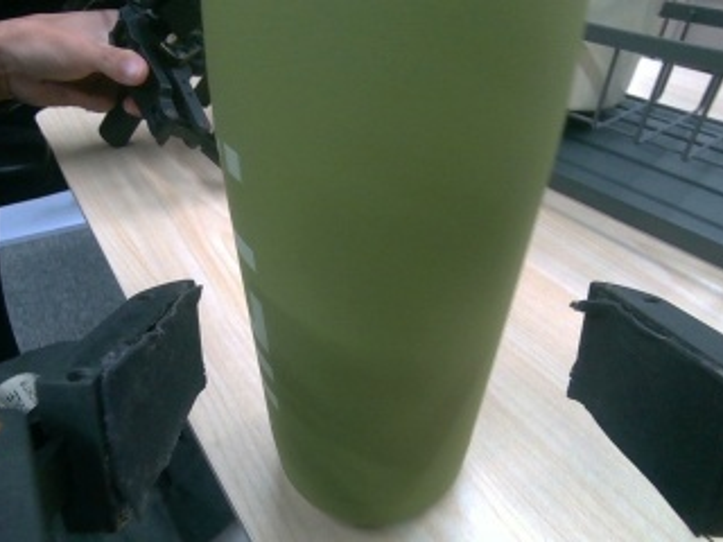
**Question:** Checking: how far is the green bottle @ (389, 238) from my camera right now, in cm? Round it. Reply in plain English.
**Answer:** From the viewpoint of this photo, the green bottle @ (389, 238) is 9 cm away.

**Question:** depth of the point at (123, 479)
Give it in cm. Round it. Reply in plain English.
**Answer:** From where the picture was taken, the point at (123, 479) is about 7 cm away.

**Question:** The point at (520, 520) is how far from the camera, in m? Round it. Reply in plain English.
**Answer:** In camera coordinates, the point at (520, 520) has a depth of 0.17 m.

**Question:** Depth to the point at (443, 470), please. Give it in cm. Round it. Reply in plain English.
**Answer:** The depth of the point at (443, 470) is 16 cm.

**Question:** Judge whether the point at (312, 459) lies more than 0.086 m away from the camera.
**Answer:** yes

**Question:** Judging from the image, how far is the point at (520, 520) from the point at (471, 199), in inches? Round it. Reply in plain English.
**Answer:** The segment joining the point at (520, 520) and the point at (471, 199) has a length of 5 in.

